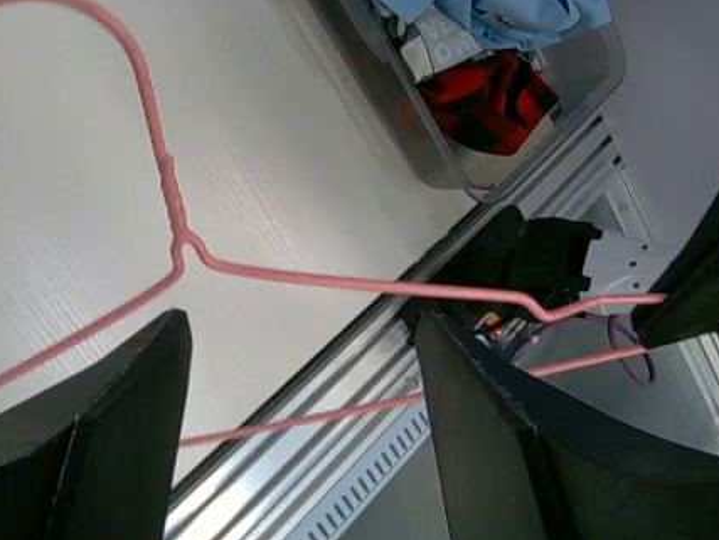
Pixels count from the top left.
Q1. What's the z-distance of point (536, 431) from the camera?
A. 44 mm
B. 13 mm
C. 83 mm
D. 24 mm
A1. C

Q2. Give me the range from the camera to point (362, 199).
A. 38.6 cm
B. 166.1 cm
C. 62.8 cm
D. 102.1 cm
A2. C

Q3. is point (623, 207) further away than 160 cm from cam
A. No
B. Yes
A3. A

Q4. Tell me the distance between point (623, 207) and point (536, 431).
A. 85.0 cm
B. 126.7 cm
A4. A

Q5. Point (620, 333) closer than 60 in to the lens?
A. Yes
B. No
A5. A

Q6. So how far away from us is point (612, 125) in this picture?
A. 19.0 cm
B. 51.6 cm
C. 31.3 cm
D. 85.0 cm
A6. D

